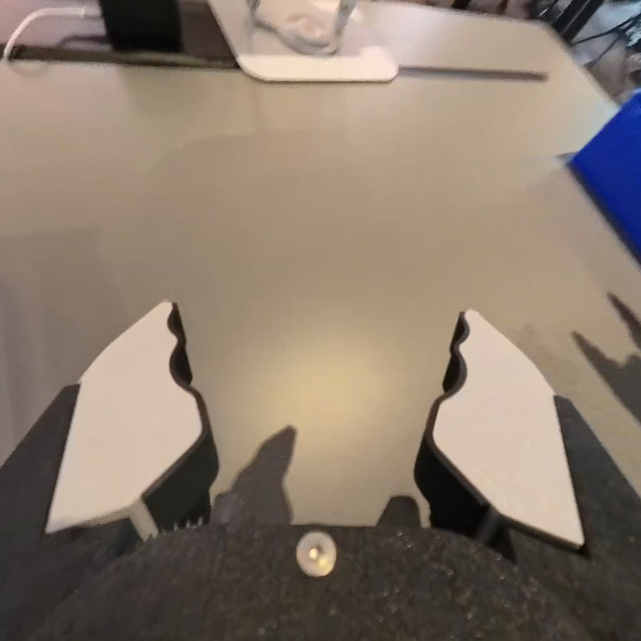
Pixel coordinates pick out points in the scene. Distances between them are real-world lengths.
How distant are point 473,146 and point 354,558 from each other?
0.535m

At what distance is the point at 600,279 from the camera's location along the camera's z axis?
0.421 meters

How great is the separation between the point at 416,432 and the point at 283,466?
0.370 ft

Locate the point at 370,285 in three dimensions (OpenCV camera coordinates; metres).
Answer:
(0.048, -0.034, 0.319)

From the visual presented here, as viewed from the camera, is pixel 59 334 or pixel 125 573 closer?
pixel 125 573

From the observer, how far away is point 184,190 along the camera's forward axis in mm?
304

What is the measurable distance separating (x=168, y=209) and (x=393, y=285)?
0.217m

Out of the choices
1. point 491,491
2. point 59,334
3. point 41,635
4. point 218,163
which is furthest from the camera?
point 218,163

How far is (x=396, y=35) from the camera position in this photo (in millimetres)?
521

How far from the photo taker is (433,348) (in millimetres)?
310

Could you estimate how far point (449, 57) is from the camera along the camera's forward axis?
540mm

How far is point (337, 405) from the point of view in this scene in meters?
0.263

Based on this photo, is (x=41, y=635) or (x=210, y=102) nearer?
(x=41, y=635)

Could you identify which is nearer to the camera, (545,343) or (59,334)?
(59,334)

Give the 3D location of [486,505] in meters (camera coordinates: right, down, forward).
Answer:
(0.030, 0.034, 0.060)

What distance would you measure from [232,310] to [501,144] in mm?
463

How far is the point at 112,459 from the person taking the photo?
65mm

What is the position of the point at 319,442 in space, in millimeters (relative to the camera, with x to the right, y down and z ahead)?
(-1, 92, 249)

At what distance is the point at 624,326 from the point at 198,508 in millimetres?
494

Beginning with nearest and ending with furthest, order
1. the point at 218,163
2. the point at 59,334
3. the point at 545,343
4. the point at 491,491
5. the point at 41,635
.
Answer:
the point at 41,635, the point at 491,491, the point at 59,334, the point at 218,163, the point at 545,343

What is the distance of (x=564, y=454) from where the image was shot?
2.71 inches

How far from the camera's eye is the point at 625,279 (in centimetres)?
43.6

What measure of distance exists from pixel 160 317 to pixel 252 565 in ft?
0.271
